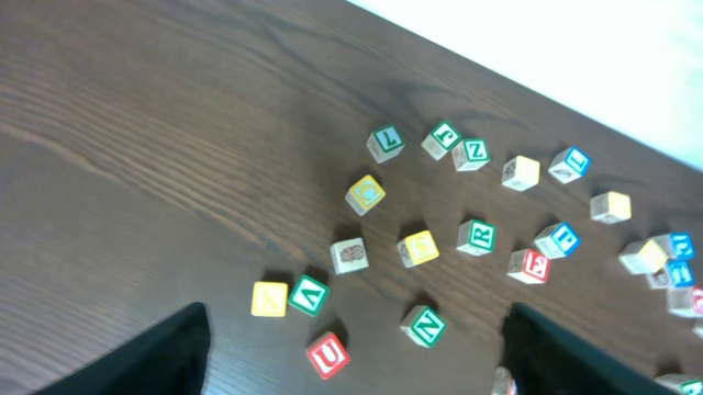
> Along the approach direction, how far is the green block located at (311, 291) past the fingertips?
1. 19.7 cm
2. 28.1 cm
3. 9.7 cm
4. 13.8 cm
1.
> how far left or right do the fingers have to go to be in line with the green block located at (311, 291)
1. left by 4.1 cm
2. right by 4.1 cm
1.
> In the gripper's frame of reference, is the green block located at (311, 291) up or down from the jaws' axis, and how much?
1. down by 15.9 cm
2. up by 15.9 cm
1.
